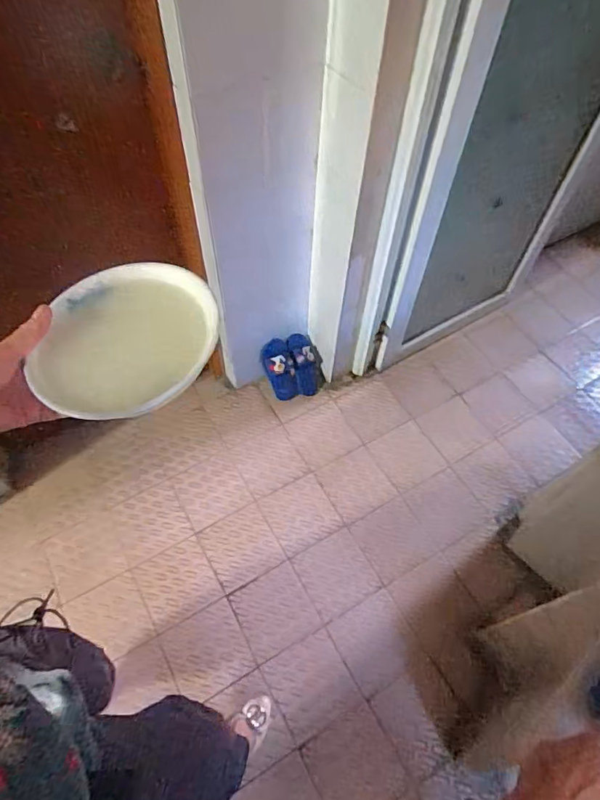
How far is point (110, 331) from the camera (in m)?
0.44
